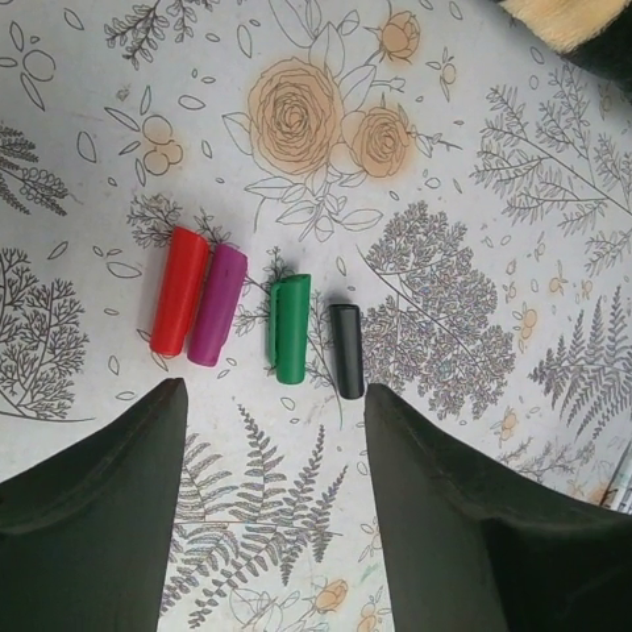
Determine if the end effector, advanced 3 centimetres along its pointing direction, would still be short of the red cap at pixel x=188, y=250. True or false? True.
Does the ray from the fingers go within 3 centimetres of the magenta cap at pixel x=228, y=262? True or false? True.
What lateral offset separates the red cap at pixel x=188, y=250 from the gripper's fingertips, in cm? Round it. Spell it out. Three centimetres to the left.
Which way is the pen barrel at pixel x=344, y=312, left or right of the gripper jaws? Right.
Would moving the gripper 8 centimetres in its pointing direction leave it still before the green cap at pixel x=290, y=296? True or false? False.
